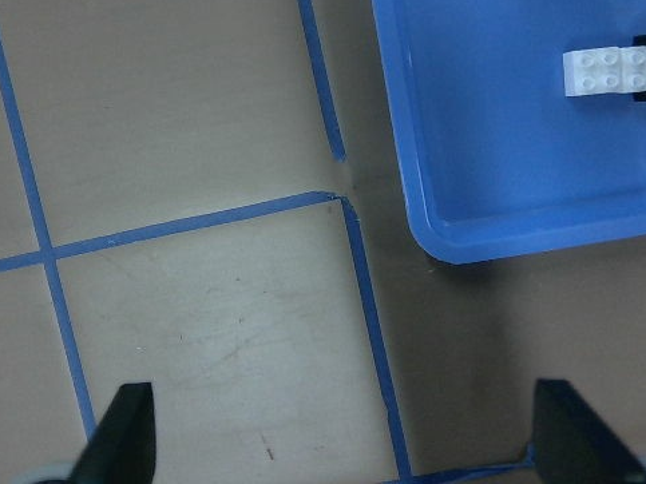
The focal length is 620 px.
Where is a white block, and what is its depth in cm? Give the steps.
Location: (621, 70)
Edges: (615, 47), (617, 92)
Size in pixels = sqrt((617 - 615)**2 + (92 - 47)**2) = 45 px
Physical size ~ 3.2 cm
Depth = focal length * physical size / size in pixels = 620 * 3.2 / 45 = 44.1 cm
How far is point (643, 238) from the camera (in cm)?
46.7
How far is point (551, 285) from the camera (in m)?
0.472
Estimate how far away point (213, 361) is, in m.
0.489
